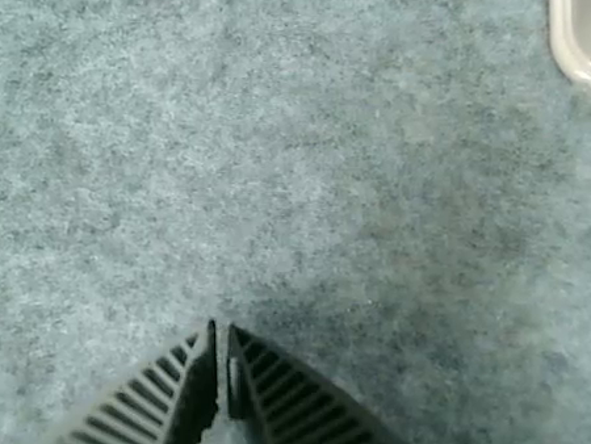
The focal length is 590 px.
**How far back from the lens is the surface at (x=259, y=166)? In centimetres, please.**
16.6 cm

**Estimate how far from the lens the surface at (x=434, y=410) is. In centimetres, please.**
14.6 cm

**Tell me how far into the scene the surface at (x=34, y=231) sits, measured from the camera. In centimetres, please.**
15.7 cm

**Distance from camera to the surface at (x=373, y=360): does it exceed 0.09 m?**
yes

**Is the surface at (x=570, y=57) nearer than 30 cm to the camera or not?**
yes

